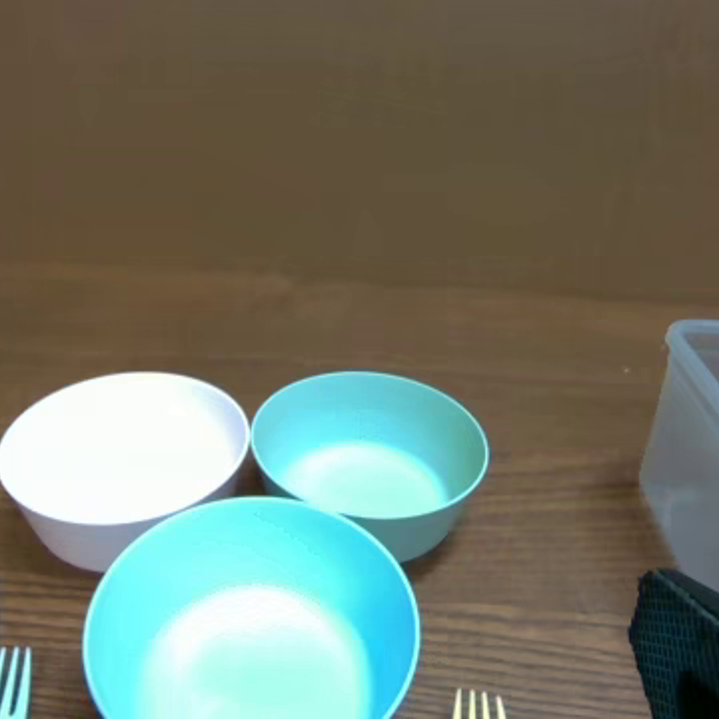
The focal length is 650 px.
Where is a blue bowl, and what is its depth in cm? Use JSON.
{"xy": [250, 622], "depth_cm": 27.8}
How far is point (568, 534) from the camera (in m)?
0.343
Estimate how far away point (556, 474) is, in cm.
38.5
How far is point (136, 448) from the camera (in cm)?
36.5
